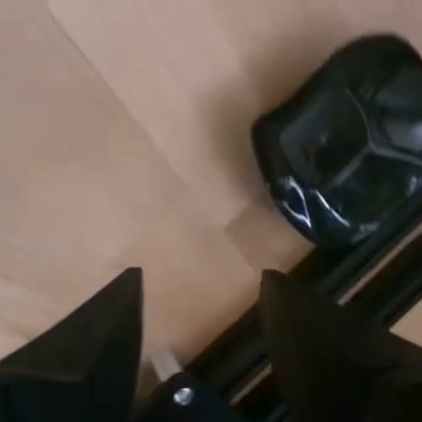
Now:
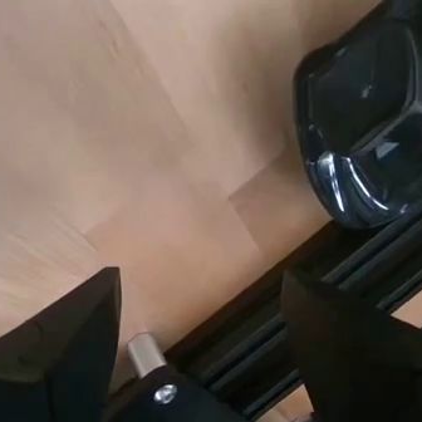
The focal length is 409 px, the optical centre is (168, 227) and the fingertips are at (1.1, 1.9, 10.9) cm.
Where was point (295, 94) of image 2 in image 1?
[255, 146]
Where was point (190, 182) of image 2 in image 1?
[189, 218]
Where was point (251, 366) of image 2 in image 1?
[262, 380]
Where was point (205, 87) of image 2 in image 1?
[192, 147]
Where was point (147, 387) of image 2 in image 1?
[167, 390]
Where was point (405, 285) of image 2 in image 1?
[399, 298]
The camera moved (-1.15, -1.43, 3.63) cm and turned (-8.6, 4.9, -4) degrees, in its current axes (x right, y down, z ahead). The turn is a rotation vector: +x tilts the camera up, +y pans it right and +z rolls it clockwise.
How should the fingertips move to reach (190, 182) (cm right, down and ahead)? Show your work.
Same point in image 1: (189, 218)
Lens distortion: small
Without the rotation = (189, 218) rotated by (8.6, -4.9, 4) degrees = (157, 156)
Shift in x = 157 - 190 = -33 px
Pixels from centre = 157 - 168 = -11 px
Depth = (focal length * move right - pixels from centre * move ahead) / shift = (409 * (-1.15) - (-11) * 3.63) / (-33) = (-470.35 - (-39.93)) / (-33) = -430.42 / (-33) = 13.0 cm
Right of the camera = (x - centre x) * depth / focal length = (190 - 168) * 13.0 / 409 = 0.7 cm
Down from the camera = (y - centre y) * depth / focal length = (182 - 227) * 13.0 / 409 = -1.4 cm
Offset = (right, down, depth) - fingertips = (0.7, -1.4, 13.0) - (1.1, 1.9, 10.9) = (-0.4, -3.3, 2.1) cm
Between the fingers? no
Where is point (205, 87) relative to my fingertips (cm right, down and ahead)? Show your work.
Same point in image 1: (192, 147)
Lens distortion: small
Without the rotation = (192, 147) rotated by (8.6, -4.9, 4) degrees = (165, 82)
Shift in x = 165 - 205 = -40 px
Pixels from centre = 165 - 168 = -3 px
Depth = (focal length * move right - pixels from centre * move ahead) / shift = (409 * (-1.15) - (-3) * 3.63) / (-40) = (-470.35 - (-10.89)) / (-40) = -459.46 / (-40) = 11.5 cm
Right of the camera = (x - centre x) * depth / focal length = (205 - 168) * 11.5 / 409 = 1.0 cm
Down from the camera = (y - centre y) * depth / focal length = (87 - 227) * 11.5 / 409 = -3.9 cm
Offset = (right, down, depth) - fingertips = (1.0, -3.9, 11.5) - (1.1, 1.9, 10.9) = (-0.1, -5.8, 0.6) cm
Between the fingers? no
